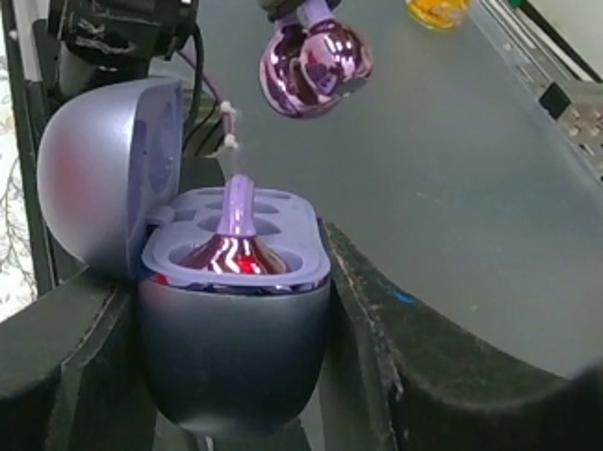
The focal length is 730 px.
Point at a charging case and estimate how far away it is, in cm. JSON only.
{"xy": [232, 342], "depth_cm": 9.3}
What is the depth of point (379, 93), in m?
0.662
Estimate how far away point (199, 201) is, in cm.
12.2
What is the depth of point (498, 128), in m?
0.681
